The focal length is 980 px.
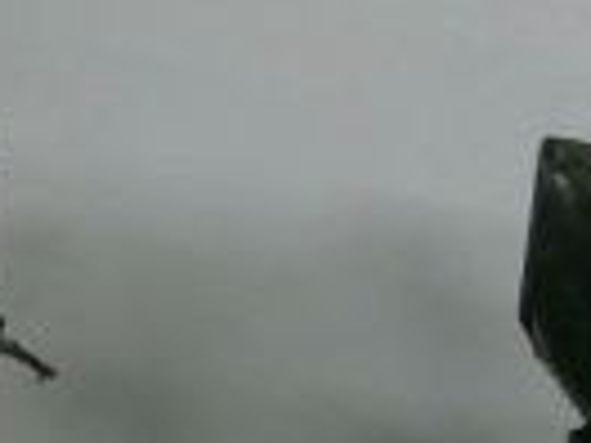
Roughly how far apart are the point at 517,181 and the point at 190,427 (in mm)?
61

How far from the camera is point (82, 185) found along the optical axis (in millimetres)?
142

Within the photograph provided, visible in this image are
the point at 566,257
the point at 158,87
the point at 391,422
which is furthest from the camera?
the point at 158,87

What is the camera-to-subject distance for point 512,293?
140 millimetres

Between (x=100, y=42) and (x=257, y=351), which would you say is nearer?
(x=257, y=351)

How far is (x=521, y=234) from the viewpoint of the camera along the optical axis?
0.476 feet

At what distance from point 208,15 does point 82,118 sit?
0.029 meters

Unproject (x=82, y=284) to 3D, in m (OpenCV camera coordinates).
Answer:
(-0.030, 0.009, 0.134)

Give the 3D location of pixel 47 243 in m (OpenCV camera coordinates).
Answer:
(-0.036, 0.003, 0.137)

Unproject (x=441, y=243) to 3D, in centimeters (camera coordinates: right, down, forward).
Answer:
(2.0, 0.3, 14.3)

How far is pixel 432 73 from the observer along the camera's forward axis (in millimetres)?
158

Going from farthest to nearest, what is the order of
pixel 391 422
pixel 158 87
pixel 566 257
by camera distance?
pixel 158 87
pixel 391 422
pixel 566 257

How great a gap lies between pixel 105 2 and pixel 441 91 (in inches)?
2.24

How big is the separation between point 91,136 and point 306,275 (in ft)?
0.128

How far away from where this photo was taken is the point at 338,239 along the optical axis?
0.142 m

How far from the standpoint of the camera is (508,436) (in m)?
0.130

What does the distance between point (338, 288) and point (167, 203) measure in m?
0.027

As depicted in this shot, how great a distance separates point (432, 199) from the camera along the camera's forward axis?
147 millimetres

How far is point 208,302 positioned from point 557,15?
0.257 feet

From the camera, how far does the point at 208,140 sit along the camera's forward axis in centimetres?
14.8

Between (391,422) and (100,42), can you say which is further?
(100,42)

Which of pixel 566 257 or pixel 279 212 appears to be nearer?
pixel 566 257

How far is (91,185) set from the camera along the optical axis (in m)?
0.142
